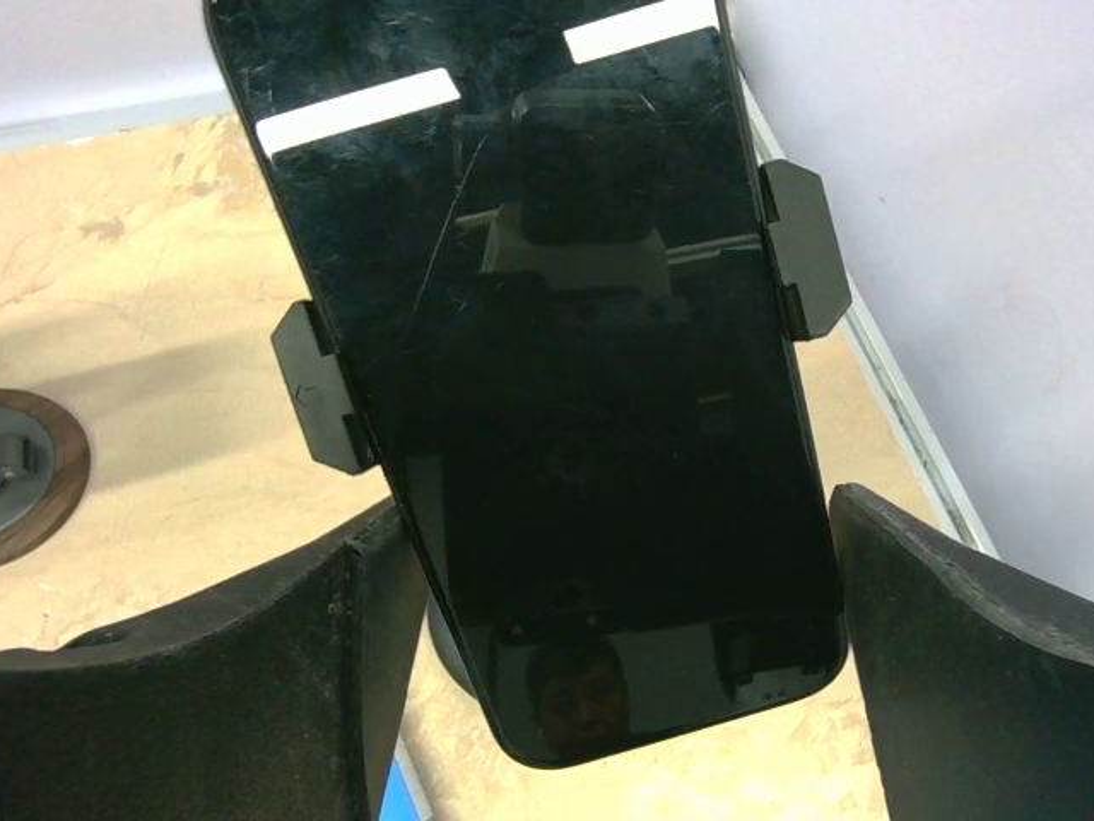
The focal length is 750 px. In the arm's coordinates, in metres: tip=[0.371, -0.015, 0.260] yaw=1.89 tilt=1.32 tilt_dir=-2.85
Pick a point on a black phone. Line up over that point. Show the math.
Black phone: at (503, 146)
Where the gripper would land: (633, 498)
Offset right in the picture ≈ -0.025 m
Offset up in the picture ≈ 0.032 m
Picture right, in the arm's axes = (cos(yaw), sin(yaw)) = (cos(1.89), sin(1.89)) = (-0.314, 0.949)
Picture up, in the arm's axes = (-sin(yaw), cos(yaw)) = (-0.949, -0.314)
Move = offset right · picture right + offset up · picture up = -0.025 · (-0.314, 0.949) + 0.032 · (-0.949, -0.314) = (-0.023, -0.034) m
Goal = tip + move = (0.371, -0.015) + (-0.023, -0.034) = (0.348, -0.049) m
Length of the move = √((-0.023)² + (-0.034)²) = 0.041 m
Already lined up (within 0.02 m)? 0.041 ≥ 0.02, so no
